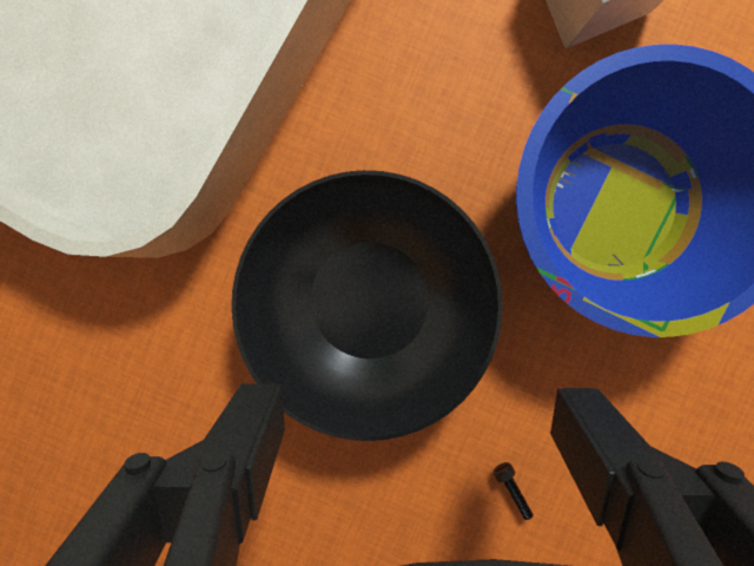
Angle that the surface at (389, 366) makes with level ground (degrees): 33
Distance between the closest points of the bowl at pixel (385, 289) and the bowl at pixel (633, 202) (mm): 10
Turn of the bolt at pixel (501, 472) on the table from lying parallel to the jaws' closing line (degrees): 60
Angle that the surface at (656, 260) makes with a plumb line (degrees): 38
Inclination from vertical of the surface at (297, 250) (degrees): 49
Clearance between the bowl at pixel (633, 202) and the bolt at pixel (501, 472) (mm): 65
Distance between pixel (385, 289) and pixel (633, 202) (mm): 92
